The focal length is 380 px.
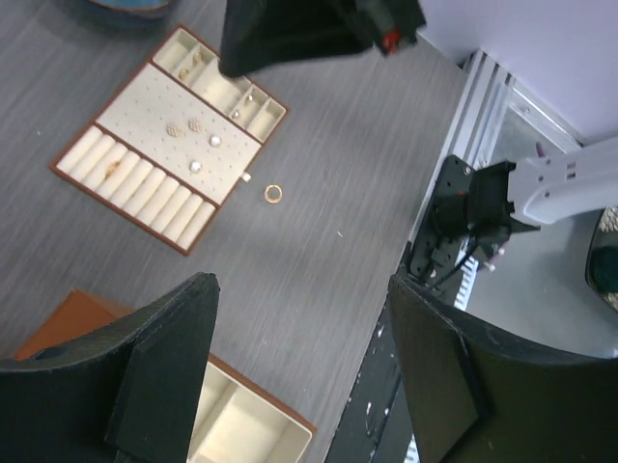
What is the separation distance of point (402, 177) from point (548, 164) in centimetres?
19.5

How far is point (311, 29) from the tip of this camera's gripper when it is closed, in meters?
0.109

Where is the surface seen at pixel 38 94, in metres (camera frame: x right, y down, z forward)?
(-0.275, -0.141, 0.379)

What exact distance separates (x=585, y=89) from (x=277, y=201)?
0.564 m

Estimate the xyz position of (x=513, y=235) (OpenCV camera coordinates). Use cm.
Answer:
(32.6, 0.4, 60.4)

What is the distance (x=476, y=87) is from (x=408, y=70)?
0.443 ft

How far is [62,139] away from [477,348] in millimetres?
436

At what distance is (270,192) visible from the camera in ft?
1.512

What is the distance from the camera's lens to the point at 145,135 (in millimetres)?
392

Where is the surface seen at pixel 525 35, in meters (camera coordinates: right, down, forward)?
(0.337, -0.310, 0.585)

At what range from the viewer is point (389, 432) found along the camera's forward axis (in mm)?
476

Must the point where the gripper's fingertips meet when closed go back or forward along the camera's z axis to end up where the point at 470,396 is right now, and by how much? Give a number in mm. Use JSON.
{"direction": "back", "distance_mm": 74}

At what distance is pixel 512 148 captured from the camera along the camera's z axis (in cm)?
63.2

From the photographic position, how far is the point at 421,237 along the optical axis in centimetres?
52.8

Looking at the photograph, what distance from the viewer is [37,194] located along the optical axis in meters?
0.368

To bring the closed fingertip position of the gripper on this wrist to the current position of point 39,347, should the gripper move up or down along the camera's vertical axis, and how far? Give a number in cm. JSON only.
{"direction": "down", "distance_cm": 3.6}

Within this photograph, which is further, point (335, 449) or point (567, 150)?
point (567, 150)

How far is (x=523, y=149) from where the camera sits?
64.2 cm

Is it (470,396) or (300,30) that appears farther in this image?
(300,30)

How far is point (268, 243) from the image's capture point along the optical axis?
17.77 inches

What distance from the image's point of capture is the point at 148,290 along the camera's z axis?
394 mm

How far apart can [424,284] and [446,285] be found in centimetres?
4.0

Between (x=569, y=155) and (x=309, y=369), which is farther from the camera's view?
(x=309, y=369)

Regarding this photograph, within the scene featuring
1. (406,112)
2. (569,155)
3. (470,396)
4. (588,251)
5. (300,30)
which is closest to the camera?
(470,396)

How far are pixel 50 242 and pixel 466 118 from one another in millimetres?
591

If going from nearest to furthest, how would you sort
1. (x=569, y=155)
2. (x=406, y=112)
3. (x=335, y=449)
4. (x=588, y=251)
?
(x=569, y=155), (x=335, y=449), (x=406, y=112), (x=588, y=251)

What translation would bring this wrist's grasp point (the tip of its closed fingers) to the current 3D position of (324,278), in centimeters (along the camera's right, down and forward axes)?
(2.2, 3.8, 32.4)
